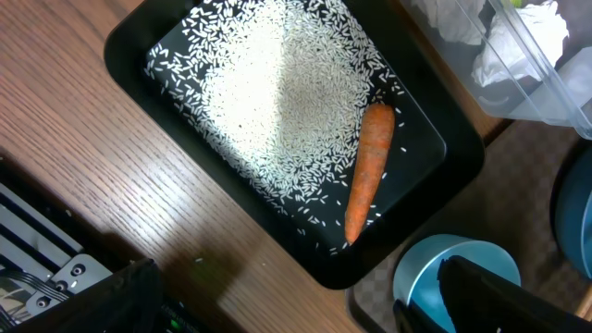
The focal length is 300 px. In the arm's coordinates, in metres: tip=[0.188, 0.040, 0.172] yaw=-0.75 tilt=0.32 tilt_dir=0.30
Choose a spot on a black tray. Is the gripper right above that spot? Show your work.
Black tray: pixel (440, 163)
Going straight down, the gripper lands at: (264, 169)
Offset right in the image: about 0.173 m
Offset up in the image: about 0.002 m
Image right, in the arm's axes = (cos(yaw), sin(yaw)) = (cos(-0.75), sin(-0.75)) = (0.732, -0.682)
Image up, in the arm's axes = (-sin(yaw), cos(yaw)) = (0.682, 0.732)
Move = offset right * image right + offset up * image up = 0.173 * (0.732, -0.682) + 0.002 * (0.682, 0.732) = (0.128, -0.117) m
Target = tip + move = (0.188, 0.040) + (0.128, -0.117) = (0.316, -0.077) m
Distance to move = sqrt(0.128^2 + (-0.117)^2) = 0.173 m
Lined up (within 0.02 m)? 0.173 >= 0.02, so no
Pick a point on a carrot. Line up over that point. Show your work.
Carrot: pixel (379, 117)
Going straight down, the gripper lands at: (264, 169)
Offset right in the image: about 0.095 m
Offset up in the image: about 0.048 m
Image right, in the arm's axes = (cos(yaw), sin(yaw)) = (cos(-0.75), sin(-0.75)) = (0.732, -0.682)
Image up, in the arm's axes = (-sin(yaw), cos(yaw)) = (0.682, 0.732)
Move = offset right * image right + offset up * image up = 0.095 * (0.732, -0.682) + 0.048 * (0.682, 0.732) = (0.102, -0.030) m
Target = tip + move = (0.188, 0.040) + (0.102, -0.030) = (0.290, 0.010) m
Distance to move = sqrt(0.102^2 + (-0.030)^2) = 0.106 m
Lined up already (within 0.02 m)? 0.106 >= 0.02, so no
